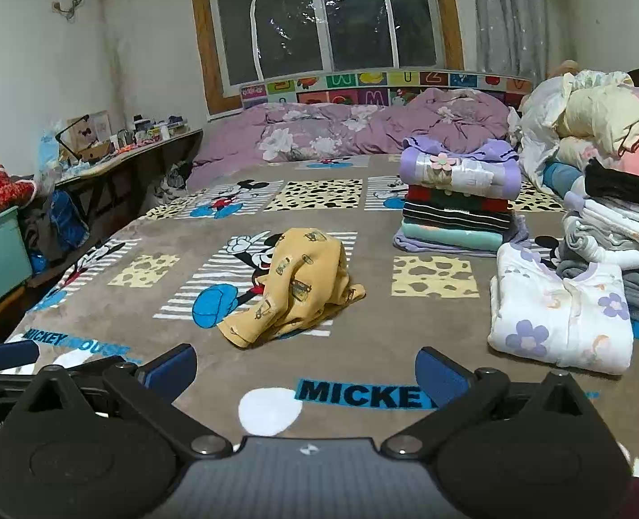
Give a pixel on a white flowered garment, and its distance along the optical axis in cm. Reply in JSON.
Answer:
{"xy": [562, 312], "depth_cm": 31.2}

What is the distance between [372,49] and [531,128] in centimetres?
99.3

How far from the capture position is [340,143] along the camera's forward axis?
145.5cm

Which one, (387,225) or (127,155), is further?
(127,155)

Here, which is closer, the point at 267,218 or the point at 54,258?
the point at 267,218

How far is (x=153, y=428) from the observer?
0.058m

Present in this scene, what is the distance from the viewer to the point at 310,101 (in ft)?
5.633

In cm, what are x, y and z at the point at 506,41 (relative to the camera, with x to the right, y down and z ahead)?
(101.8, -117.4, 130.2)

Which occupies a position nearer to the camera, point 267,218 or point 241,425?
point 241,425

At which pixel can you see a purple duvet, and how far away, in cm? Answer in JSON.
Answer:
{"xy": [355, 123], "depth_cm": 148.8}

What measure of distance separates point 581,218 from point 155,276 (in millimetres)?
817

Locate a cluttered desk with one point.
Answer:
(131,150)

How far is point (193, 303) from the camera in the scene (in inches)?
20.88

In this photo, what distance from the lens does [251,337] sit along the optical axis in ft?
1.347

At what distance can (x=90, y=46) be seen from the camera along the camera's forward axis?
1.481 metres

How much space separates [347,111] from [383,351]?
4.971ft

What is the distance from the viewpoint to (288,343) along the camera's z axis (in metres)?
0.426

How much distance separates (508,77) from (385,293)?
5.464 feet

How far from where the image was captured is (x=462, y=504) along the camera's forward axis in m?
0.038

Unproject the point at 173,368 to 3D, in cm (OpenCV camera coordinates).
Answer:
(-5.1, 3.8, 10.5)
